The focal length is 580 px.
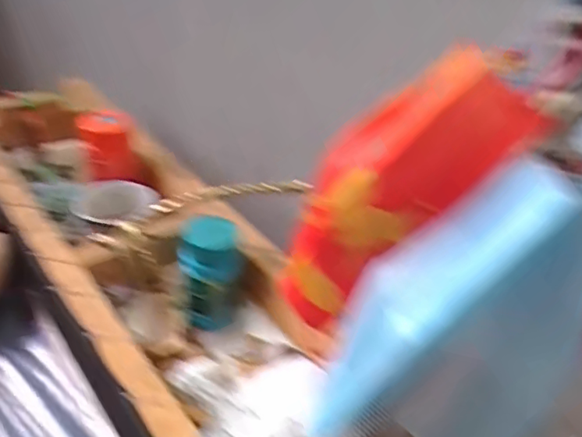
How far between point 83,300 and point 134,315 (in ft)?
0.20

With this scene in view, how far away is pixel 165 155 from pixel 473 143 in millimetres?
476

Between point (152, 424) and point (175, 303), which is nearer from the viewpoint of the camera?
point (152, 424)

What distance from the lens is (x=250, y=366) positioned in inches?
17.95

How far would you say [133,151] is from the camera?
0.62m

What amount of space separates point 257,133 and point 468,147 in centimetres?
47.7

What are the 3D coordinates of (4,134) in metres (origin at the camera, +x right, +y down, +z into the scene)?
(-0.305, -0.089, 0.613)

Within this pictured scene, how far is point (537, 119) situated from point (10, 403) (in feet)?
1.26

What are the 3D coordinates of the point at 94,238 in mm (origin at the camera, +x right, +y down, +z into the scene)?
(-163, 17, 480)

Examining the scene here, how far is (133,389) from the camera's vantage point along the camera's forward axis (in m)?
0.36

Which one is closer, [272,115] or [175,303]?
[175,303]

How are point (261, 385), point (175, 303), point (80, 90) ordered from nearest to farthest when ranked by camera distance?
1. point (261, 385)
2. point (175, 303)
3. point (80, 90)

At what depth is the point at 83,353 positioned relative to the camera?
399 mm

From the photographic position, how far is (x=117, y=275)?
0.47 metres

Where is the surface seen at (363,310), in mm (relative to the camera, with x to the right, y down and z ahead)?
(36, 45, 282)

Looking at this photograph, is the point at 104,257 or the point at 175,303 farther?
the point at 175,303

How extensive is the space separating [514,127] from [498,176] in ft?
0.08

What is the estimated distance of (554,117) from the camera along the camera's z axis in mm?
230

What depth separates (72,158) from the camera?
26.40 inches

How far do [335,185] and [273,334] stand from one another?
0.24 m

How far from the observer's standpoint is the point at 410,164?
0.809 ft

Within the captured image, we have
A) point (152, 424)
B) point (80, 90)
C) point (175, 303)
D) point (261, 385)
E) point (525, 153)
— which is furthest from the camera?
point (80, 90)

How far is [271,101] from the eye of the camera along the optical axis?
2.078ft
